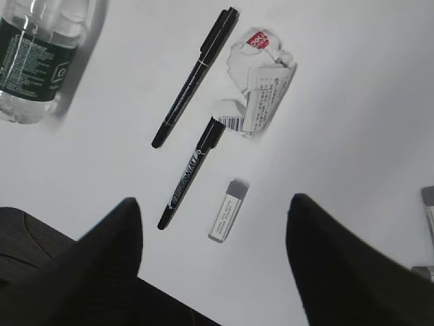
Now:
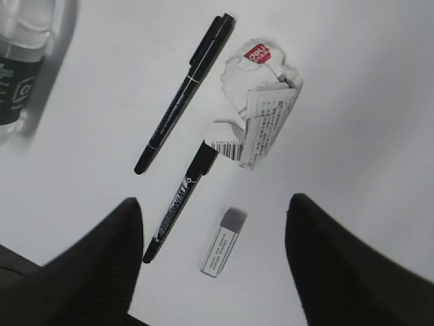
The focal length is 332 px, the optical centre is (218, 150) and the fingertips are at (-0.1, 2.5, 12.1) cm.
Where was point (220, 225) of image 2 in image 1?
[225, 192]
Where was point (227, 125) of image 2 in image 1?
[232, 102]
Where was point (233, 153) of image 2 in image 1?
[237, 126]
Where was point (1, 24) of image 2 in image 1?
[46, 14]
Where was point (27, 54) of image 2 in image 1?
[65, 41]
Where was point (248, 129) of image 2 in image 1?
[249, 101]
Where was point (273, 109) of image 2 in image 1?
[270, 84]
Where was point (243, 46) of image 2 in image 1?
[245, 34]
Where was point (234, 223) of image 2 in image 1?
[239, 190]
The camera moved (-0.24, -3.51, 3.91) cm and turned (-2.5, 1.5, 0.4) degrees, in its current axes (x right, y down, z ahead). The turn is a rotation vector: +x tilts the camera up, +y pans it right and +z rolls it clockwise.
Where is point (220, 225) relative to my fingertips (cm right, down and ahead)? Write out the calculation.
Match in image 1: (225, 192)
Lens distortion: small
With the camera's turn undone = (225, 192) rotated by (2.5, -1.5, -0.4) degrees = (217, 177)
Disparity in y = 177 - 225 = -48 px
Pixels from centre = 177 - 150 = 27 px
Depth = (focal length * move down - pixels from centre * move ahead) / disparity = (332 * (-3.51) - 27 * 3.91) / (-48) = (-1165.32 - 105.57) / (-48) = -1270.89 / (-48) = 26.5 cm
Right of the camera = (x - centre x) * depth / focal length = (220 - 218) * 26.5 / 332 = 0.2 cm
Down from the camera = (y - centre y) * depth / focal length = (225 - 150) * 26.5 / 332 = 6.0 cm
Offset = (right, down, depth) - fingertips = (0.2, 6.0, 26.5) - (-0.1, 2.5, 12.1) = (0.3, 3.5, 14.4) cm
Would the fingertips close on that exact spot? no
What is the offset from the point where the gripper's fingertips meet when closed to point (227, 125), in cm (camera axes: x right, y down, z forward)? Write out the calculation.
Match in image 1: (232, 102)
Lens distortion: small
With the camera's turn undone = (232, 102) rotated by (2.5, -1.5, -0.4) degrees = (223, 87)
Disparity in y = 87 - 125 = -38 px
Pixels from centre = 87 - 150 = -63 px
Depth = (focal length * move down - pixels from centre * move ahead) / disparity = (332 * (-3.51) - (-63) * 3.91) / (-38) = (-1165.32 - (-246.33)) / (-38) = -918.99 / (-38) = 24.2 cm
Right of the camera = (x - centre x) * depth / focal length = (227 - 218) * 24.2 / 332 = 0.7 cm
Down from the camera = (y - centre y) * depth / focal length = (125 - 150) * 24.2 / 332 = -1.8 cm
Offset = (right, down, depth) - fingertips = (0.7, -1.8, 24.2) - (-0.1, 2.5, 12.1) = (0.8, -4.3, 12.1) cm
Would the fingertips close on that exact spot? no
